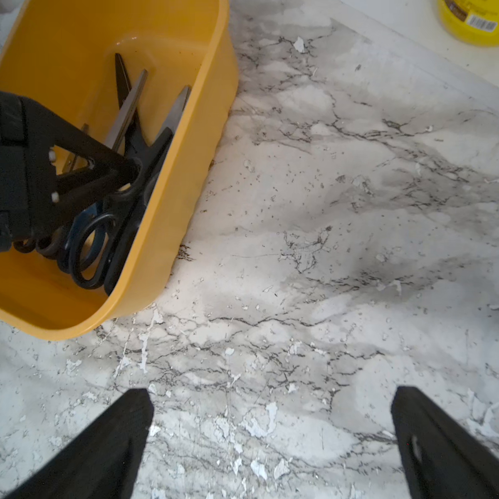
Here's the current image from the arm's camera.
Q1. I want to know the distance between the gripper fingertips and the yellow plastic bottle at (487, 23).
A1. 23.0 centimetres

